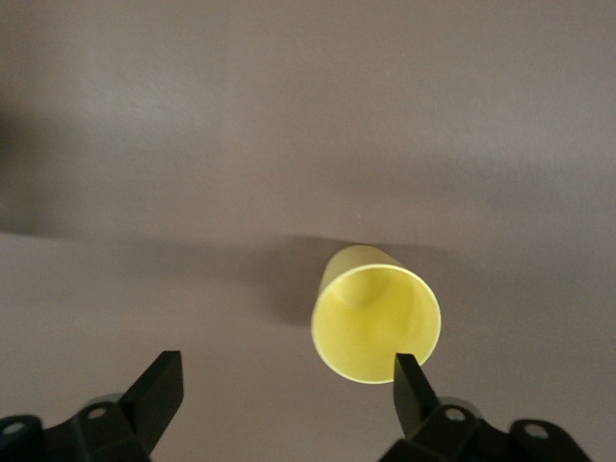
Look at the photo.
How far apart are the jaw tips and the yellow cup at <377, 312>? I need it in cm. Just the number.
14
